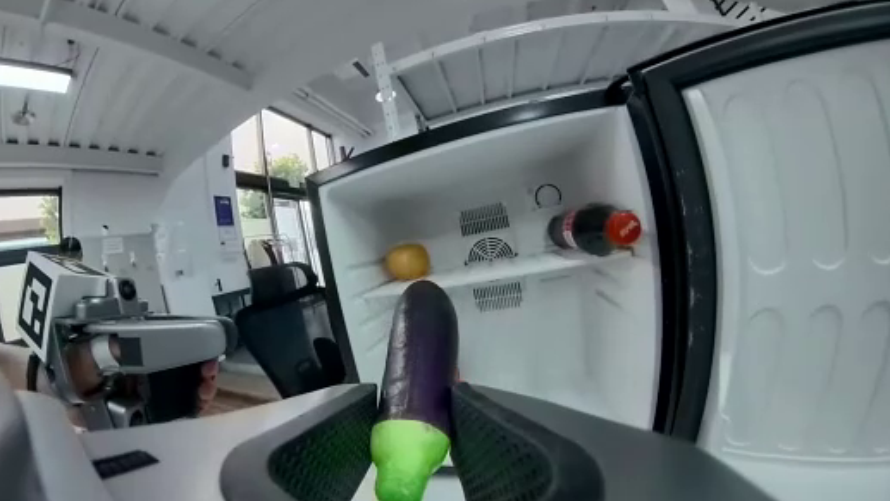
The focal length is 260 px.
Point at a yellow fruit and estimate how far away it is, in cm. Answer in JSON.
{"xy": [407, 260], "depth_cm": 40.7}
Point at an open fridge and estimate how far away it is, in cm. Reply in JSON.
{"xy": [551, 348], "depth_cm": 44.5}
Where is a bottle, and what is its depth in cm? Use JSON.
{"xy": [594, 228], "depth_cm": 24.0}
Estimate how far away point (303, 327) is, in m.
1.094
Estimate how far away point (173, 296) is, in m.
2.208
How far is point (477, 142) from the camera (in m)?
0.264
